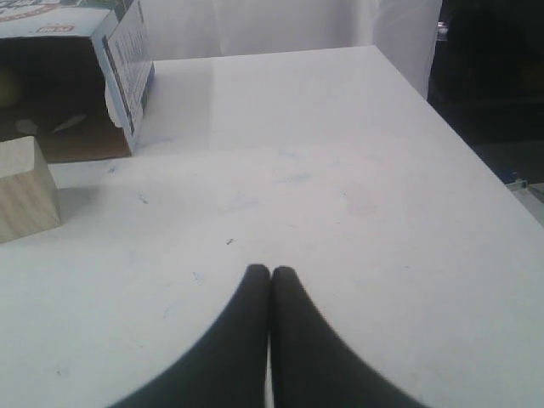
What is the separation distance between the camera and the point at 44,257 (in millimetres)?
357

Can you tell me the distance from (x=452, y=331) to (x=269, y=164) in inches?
9.39

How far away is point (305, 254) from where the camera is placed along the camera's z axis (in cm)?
33.5

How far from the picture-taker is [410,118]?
1.660 feet

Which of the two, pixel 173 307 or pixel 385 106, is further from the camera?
pixel 385 106

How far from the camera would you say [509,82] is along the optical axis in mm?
1431

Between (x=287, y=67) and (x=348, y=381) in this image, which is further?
(x=287, y=67)

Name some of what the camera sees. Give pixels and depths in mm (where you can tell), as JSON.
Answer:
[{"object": "ball", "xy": [8, 87]}, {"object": "cube", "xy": [25, 187], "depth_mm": 354}, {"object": "box", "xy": [127, 52], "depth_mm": 480}]

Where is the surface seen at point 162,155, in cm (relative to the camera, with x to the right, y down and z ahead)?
(-12.2, -3.6, 47.4)

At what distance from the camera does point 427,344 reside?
0.874 feet

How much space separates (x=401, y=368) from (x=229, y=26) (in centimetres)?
71.4

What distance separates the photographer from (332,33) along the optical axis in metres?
0.84

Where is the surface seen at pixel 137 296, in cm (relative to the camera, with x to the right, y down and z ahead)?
(-10.0, 8.2, 31.5)

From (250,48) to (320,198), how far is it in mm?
531

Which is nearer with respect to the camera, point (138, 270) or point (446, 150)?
point (138, 270)

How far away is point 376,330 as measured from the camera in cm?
27.6

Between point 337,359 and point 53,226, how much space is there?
37.5 cm

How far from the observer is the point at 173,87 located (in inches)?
24.36
